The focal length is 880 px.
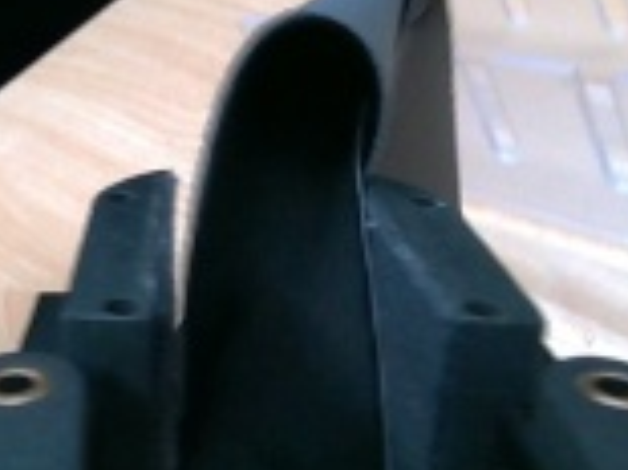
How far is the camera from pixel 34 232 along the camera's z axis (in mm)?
403

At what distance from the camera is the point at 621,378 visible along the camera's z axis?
77 millimetres

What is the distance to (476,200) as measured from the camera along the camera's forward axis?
0.313m

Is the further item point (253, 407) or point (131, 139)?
point (131, 139)

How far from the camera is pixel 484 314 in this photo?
0.078m

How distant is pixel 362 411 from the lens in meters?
0.095

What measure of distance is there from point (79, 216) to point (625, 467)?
0.360 m

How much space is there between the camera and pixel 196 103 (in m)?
0.437

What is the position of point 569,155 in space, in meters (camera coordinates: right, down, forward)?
(0.072, -0.023, 0.264)

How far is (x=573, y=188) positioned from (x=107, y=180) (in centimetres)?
22.5

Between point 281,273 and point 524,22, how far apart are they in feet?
0.836

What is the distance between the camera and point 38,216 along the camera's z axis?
16.23 inches

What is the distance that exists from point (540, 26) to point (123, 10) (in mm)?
322

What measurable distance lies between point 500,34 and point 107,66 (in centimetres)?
25.6

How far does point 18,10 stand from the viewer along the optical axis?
2.921 ft

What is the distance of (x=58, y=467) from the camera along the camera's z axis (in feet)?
0.199

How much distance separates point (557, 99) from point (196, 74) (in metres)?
0.249

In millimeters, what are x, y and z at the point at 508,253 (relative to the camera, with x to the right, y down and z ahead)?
(61, 6, 294)

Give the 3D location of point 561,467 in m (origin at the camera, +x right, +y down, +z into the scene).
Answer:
(0.018, 0.017, 0.068)
